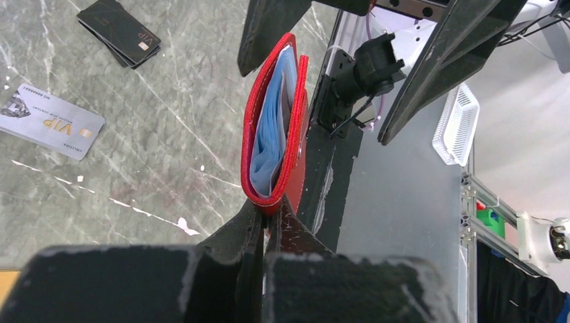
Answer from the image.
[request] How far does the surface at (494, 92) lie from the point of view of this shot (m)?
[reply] Depth: 1.063 m.
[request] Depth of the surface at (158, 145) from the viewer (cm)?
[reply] It's about 38.3 cm away.
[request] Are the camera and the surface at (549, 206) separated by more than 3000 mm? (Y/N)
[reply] N
